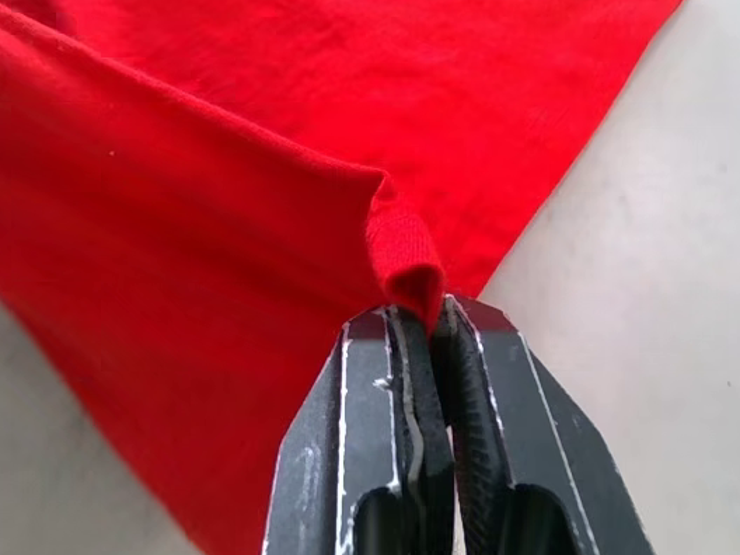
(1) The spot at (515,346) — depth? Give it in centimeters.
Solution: 7.3 centimeters.
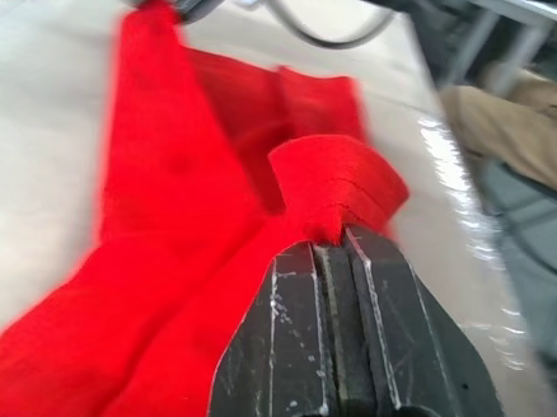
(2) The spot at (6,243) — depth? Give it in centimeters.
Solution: 21.8 centimeters.
